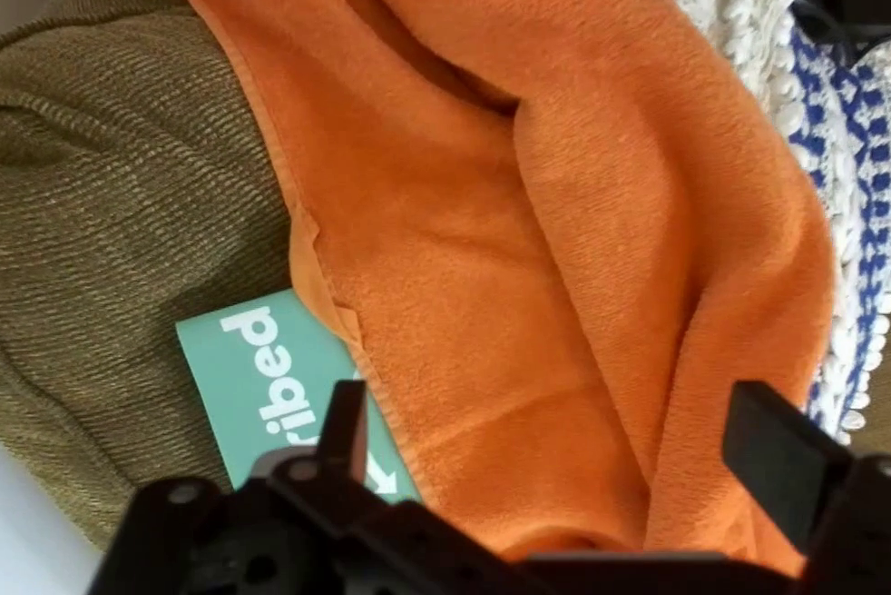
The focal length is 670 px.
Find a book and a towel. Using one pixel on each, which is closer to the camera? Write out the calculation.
Book: at (268, 360), depth ≈ 33.6 cm
Towel: at (562, 269), depth ≈ 30.5 cm
Comparison: 30.5 < 33.6
Answer: towel
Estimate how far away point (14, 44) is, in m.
0.320
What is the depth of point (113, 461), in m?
0.354
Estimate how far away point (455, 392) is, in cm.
33.8
